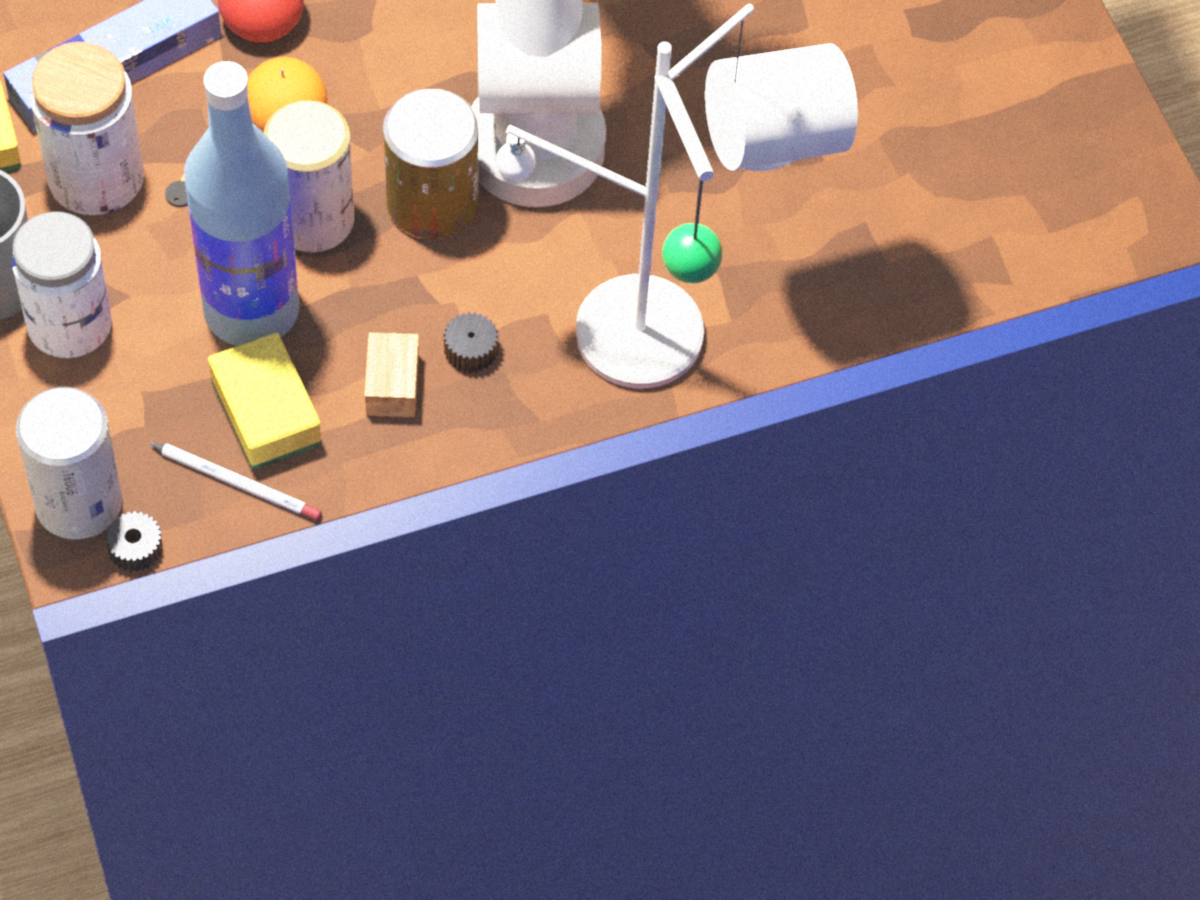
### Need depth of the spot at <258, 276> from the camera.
That's 240 cm.

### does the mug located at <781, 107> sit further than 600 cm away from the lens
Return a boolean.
False

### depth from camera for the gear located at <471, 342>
I'd estimate 246 cm.

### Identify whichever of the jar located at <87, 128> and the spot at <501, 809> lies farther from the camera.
I'd go with the jar located at <87, 128>.

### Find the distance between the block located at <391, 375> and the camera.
Its depth is about 244 cm.

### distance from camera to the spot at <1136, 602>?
The spot at <1136, 602> sits about 220 cm away.

